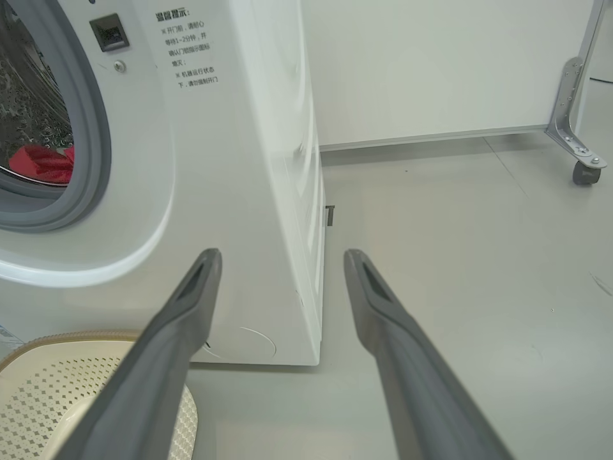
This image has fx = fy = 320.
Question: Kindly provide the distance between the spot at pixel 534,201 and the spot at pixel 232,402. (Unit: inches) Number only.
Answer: 29.2

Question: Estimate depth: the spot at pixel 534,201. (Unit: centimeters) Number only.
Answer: 73.8

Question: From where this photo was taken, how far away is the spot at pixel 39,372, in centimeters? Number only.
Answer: 40.1

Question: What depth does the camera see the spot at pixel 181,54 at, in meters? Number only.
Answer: 0.207

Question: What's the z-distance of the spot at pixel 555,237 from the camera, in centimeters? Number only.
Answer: 64.8

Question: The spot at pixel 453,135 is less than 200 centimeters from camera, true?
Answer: Yes

